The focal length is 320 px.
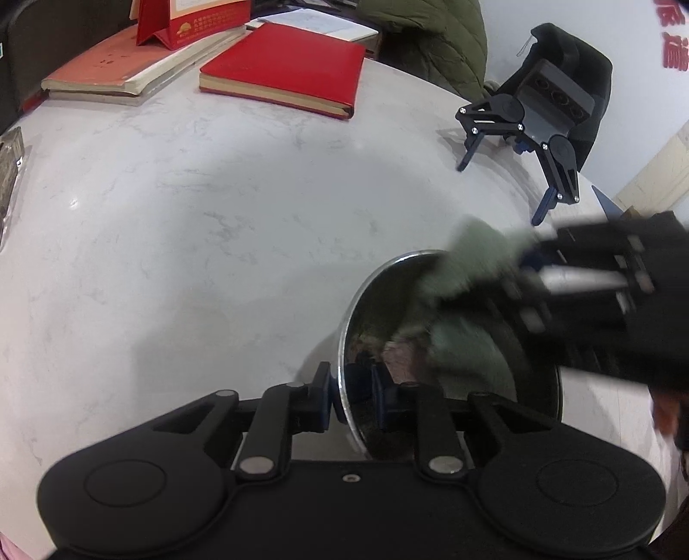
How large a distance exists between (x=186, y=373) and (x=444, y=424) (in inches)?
5.46

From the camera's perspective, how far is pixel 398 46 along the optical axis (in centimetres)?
79.7

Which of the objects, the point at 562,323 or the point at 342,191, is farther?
the point at 342,191

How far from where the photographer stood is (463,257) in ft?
0.50

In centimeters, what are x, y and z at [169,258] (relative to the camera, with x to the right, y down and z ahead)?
(-11.6, -2.5, 18.0)

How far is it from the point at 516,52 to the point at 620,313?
1.84 meters

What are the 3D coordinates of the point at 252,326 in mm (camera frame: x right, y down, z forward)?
(-57, 17, 179)

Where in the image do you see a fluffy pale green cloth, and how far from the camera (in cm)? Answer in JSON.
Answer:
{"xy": [465, 267], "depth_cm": 15.2}

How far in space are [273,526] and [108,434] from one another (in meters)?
0.15

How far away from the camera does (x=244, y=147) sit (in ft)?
0.80

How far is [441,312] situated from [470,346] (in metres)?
0.02

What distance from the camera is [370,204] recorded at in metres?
0.25

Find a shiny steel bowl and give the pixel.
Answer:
(379,344)

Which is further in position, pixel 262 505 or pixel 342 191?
pixel 342 191

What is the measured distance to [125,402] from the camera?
135 millimetres

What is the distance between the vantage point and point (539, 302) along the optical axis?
0.12 meters

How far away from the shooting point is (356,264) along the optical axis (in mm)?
221

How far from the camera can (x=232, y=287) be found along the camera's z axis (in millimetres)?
186

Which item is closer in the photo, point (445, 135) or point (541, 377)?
point (541, 377)
